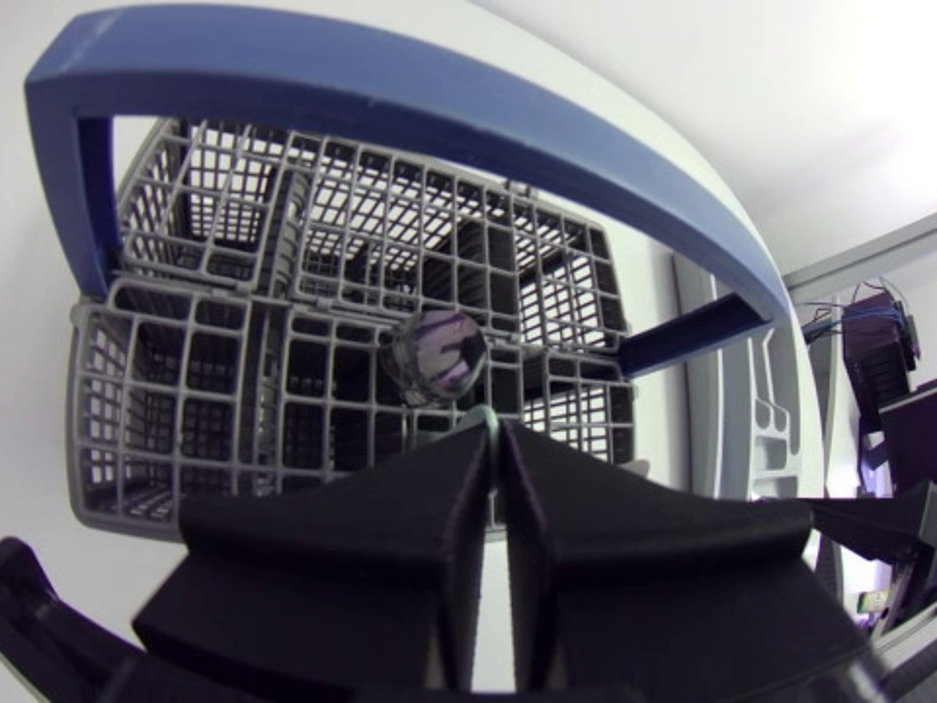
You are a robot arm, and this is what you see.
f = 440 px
Q: As seen in the photo, which lies farther from the camera: the pale translucent utensil or the blue handle?
A: The pale translucent utensil.
Q: The pale translucent utensil width? Round it.
A: The pale translucent utensil: about 3 cm.
